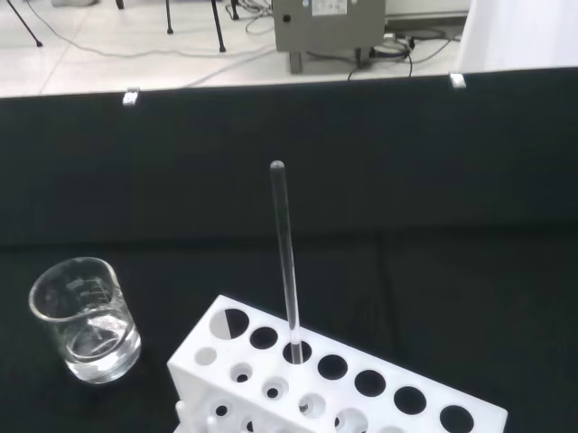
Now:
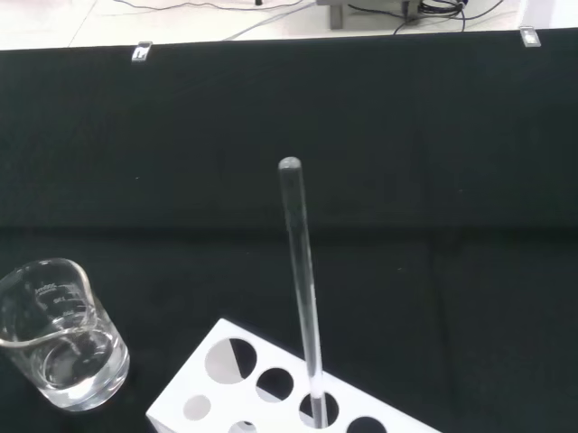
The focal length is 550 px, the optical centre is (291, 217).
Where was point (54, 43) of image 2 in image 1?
[26, 90]
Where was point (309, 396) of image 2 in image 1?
[289, 343]
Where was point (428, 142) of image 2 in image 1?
[376, 166]
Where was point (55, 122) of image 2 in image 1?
[59, 157]
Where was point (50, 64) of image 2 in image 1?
[49, 108]
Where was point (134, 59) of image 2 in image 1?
[124, 103]
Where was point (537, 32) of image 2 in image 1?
[465, 76]
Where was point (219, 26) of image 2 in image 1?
[186, 72]
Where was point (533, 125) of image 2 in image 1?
[459, 150]
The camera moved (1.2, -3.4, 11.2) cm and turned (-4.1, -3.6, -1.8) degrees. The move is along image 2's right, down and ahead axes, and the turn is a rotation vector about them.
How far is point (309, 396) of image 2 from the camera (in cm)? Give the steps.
Match in image 1: (289, 343)
Lens distortion: small
Corrected for the turn = (289, 343) rotated by (4.1, 3.6, 1.8) degrees = (320, 303)
Disparity in y = 303 - 396 = -93 px
Pixels from centre = 303 - 217 = 86 px
Depth = (focal length · move down - pixels from centre · move ahead) / disparity = (550 · (-3.4) - 86 · 11.2) / (-93) = (-1870 - 963.2) / (-93) = -2833.2 / (-93) = 30.5 cm
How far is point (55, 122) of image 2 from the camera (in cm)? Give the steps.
Match in image 1: (59, 157)
Lens distortion: small
Corrected for the turn = (59, 157) rotated by (4.1, 3.6, 1.8) degrees = (99, 112)
Disparity in x = 99 - 55 = 44 px
Pixels from centre = 99 - 291 = -192 px
Depth = (focal length · move right - pixels from centre · move ahead) / disparity = (550 · 1.2 - (-192) · 11.2) / 44 = (660 - (-2150.4)) / 44 = 2810.4 / 44 = 63.9 cm
